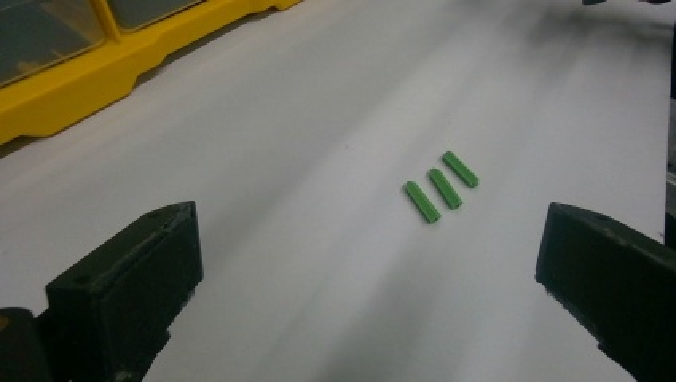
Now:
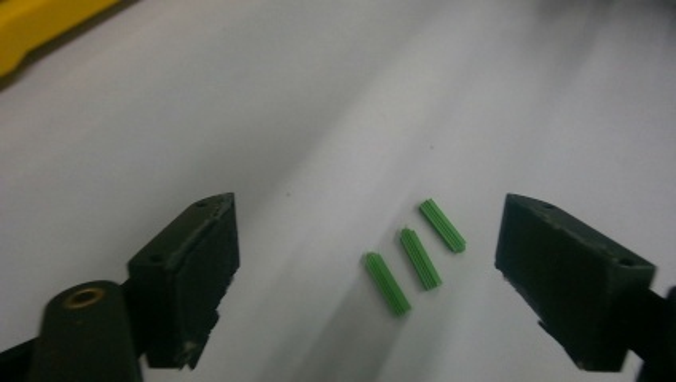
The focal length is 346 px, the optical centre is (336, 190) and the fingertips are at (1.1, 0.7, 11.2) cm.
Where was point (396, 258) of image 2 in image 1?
[427, 187]
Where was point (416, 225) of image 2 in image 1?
[441, 167]
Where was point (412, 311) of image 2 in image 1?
[442, 220]
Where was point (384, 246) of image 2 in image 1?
[418, 178]
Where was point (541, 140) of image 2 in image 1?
[537, 121]
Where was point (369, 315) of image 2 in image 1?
[406, 225]
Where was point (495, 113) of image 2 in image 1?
[498, 102]
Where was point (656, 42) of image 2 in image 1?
[623, 59]
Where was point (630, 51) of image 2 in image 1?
[605, 65]
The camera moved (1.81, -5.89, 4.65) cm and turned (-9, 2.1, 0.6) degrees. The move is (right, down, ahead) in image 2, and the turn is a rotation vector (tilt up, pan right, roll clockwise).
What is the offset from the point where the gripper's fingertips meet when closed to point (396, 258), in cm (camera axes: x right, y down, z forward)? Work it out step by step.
In image 1: (427, 187)
Lens distortion: small
Corrected for the turn = (427, 187) rotated by (9, -2.1, -0.6) degrees = (414, 131)
Parallax in y = 131 - 258 = -127 px
Pixels from centre = 131 - 190 = -59 px
Depth = (focal length × move down - pixels from centre × move ahead) / parallax = (346 × (-5.89) - (-59) × 4.65) / (-127) = (-2037.94 - (-274.35)) / (-127) = -1763.59 / (-127) = 13.9 cm
Right of the camera = (x - centre x) × depth / focal length = (396 - 336) × 13.9 / 346 = 2.4 cm
Down from the camera = (y - centre y) × depth / focal length = (258 - 190) × 13.9 / 346 = 2.7 cm
Offset = (right, down, depth) - fingertips = (2.4, 2.7, 13.9) - (1.1, 0.7, 11.2) = (1.3, 2.0, 2.7) cm
Would the fingertips close on that exact spot? no
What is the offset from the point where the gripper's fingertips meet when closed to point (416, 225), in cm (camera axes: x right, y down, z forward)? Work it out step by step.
In image 1: (441, 167)
Lens distortion: small
Corrected for the turn = (441, 167) rotated by (9, -2.1, -0.6) degrees = (429, 111)
Parallax in y = 111 - 225 = -114 px
Pixels from centre = 111 - 190 = -79 px
Depth = (focal length × move down - pixels from centre × move ahead) / parallax = (346 × (-5.89) - (-79) × 4.65) / (-114) = (-2037.94 - (-367.35)) / (-114) = -1670.59 / (-114) = 14.7 cm
Right of the camera = (x - centre x) × depth / focal length = (416 - 336) × 14.7 / 346 = 3.4 cm
Down from the camera = (y - centre y) × depth / focal length = (225 - 190) × 14.7 / 346 = 1.5 cm
Offset = (right, down, depth) - fingertips = (3.4, 1.5, 14.7) - (1.1, 0.7, 11.2) = (2.3, 0.8, 3.5) cm
Would the fingertips close on that exact spot? no
